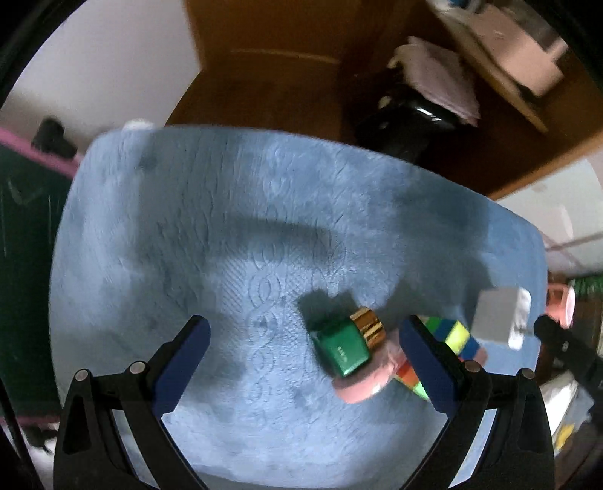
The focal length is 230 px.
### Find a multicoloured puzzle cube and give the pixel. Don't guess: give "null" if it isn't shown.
(457,335)

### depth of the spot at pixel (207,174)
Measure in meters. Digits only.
0.171

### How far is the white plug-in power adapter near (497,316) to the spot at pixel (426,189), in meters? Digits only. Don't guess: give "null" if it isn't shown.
0.135

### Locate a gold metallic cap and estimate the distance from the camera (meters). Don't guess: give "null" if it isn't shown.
(369,328), 0.138 metres

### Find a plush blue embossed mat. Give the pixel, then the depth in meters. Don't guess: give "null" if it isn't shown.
(234,234), 0.166 metres

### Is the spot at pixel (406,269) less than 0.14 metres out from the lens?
nope

